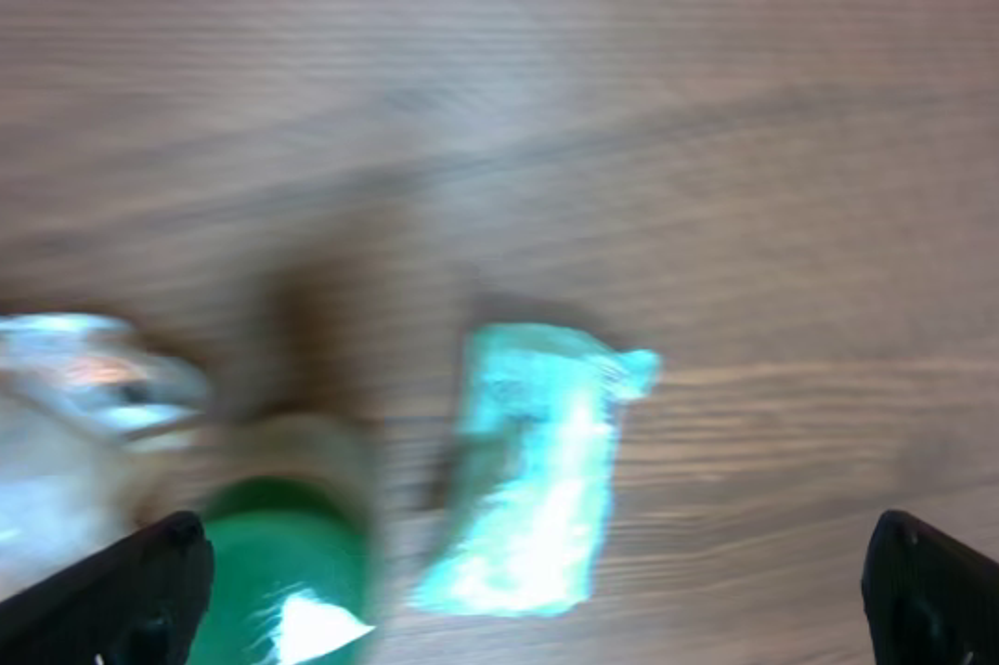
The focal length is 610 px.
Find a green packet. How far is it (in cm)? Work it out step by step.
Location: (550, 381)
Edges: (506, 616), (568, 329)
Apparent span = √((568 − 506)² + (616 − 329)²) = 294 px
Actual span ≈ 11.8 cm
Distance from the camera = focal length × actual span / apparent span = 610 × 11.8 / 294 = 24.5 cm
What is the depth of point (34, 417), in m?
0.210
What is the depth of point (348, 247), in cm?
23.3
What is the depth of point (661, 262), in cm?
25.6
